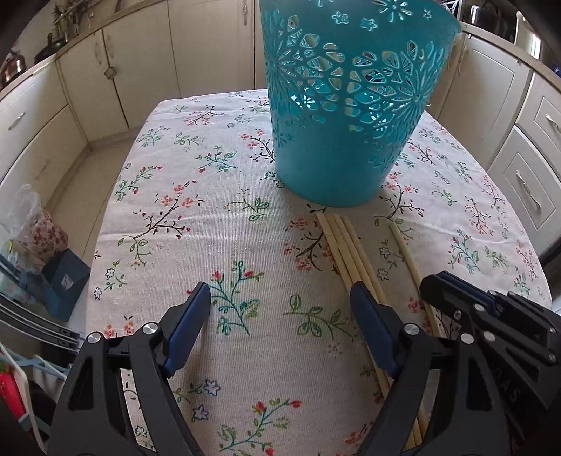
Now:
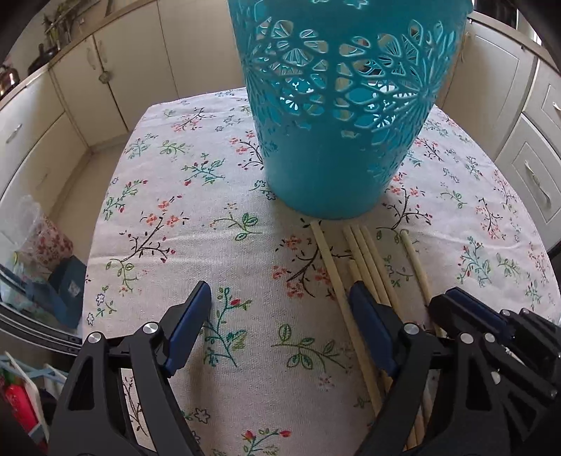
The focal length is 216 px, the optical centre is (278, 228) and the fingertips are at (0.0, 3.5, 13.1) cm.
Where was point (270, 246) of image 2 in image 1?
[280, 226]
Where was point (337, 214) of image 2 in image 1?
[339, 203]
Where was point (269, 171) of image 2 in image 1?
[281, 161]
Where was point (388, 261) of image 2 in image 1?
[385, 244]
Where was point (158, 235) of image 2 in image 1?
[173, 214]
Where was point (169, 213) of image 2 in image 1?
[184, 195]
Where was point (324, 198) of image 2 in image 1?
[330, 185]
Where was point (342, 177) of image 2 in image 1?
[346, 166]
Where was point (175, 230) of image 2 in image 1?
[190, 211]
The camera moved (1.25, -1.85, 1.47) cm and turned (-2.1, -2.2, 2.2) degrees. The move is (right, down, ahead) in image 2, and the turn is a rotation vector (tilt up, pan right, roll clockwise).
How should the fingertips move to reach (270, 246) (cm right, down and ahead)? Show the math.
Same point in image 1: (280, 226)
Lens distortion: small
With the camera's turn undone = (280, 226) rotated by (2.1, 2.2, -2.2) degrees = (288, 218)
Shift in y = 218 - 246 = -28 px
Pixels from centre = 218 - 228 = -10 px
Depth = (focal length × move down - pixels from centre × move ahead) / shift = (216 × (-1.85) - (-10) × 1.47) / (-28) = (-399.6 - (-14.7)) / (-28) = -384.9 / (-28) = 13.7 cm
Right of the camera = (x - centre x) × depth / focal length = (270 - 278) × 13.7 / 216 = -0.5 cm
Down from the camera = (y - centre y) × depth / focal length = (246 - 228) × 13.7 / 216 = 1.1 cm
From the fingertips = (right, down, depth) - fingertips = (-0.5, 1.1, 13.7) - (0.0, 3.5, 13.1) = (-0.5, -2.4, 0.6) cm
Between the fingers? no
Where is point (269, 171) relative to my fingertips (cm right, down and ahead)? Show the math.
Same point in image 1: (281, 161)
Lens distortion: small
With the camera's turn undone = (281, 161) rotated by (2.1, 2.2, -2.2) degrees = (287, 152)
Shift in y = 152 - 171 = -19 px
Pixels from centre = 152 - 228 = -76 px
Depth = (focal length × move down - pixels from centre × move ahead) / shift = (216 × (-1.85) - (-76) × 1.47) / (-19) = (-399.6 - (-111.72)) / (-19) = -287.88 / (-19) = 15.2 cm
Right of the camera = (x - centre x) × depth / focal length = (269 - 278) × 15.2 / 216 = -0.6 cm
Down from the camera = (y - centre y) × depth / focal length = (171 - 228) × 15.2 / 216 = -4.0 cm
From the fingertips = (right, down, depth) - fingertips = (-0.6, -4.0, 15.2) - (0.0, 3.5, 13.1) = (-0.6, -7.5, 2.1) cm
Between the fingers? no
